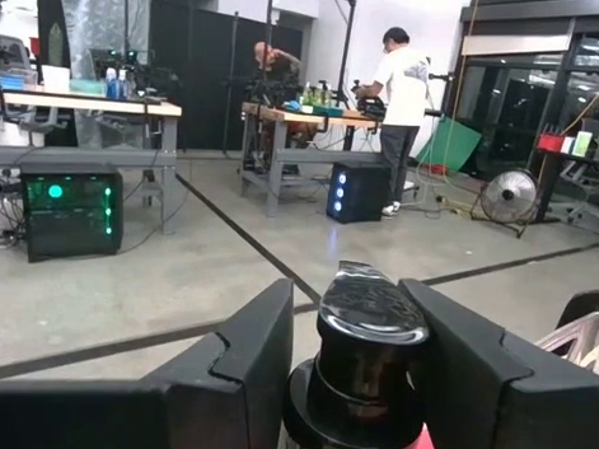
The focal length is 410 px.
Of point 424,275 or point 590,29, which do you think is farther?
point 590,29

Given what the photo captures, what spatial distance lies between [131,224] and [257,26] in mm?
3244

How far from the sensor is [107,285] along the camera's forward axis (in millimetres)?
2098

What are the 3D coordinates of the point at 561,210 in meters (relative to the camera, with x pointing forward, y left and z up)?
(4.146, -2.701, 0.144)

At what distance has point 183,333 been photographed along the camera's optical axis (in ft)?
5.927

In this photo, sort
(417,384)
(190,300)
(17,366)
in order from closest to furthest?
1. (417,384)
2. (17,366)
3. (190,300)

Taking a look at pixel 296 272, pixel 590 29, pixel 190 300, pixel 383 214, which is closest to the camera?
pixel 190 300

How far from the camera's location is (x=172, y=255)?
8.284 feet

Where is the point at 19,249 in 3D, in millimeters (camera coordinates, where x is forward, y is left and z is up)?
(2336, 1571, -143)

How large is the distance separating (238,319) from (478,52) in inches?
237.98

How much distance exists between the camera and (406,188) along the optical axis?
4.182 metres

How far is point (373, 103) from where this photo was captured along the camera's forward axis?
11.483 ft

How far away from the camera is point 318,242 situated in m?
3.000

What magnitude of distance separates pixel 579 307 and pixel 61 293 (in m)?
2.112

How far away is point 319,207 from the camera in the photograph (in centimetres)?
376.1

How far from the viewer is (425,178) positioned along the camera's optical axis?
201.34 inches

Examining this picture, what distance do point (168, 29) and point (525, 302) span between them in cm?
433.7

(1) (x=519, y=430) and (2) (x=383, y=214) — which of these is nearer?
(1) (x=519, y=430)

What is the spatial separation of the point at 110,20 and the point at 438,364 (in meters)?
4.332

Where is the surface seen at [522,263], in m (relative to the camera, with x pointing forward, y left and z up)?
(3.025, -1.668, -0.296)

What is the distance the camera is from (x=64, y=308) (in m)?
1.863

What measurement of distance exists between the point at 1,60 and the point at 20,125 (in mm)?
957

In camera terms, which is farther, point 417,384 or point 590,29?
point 590,29
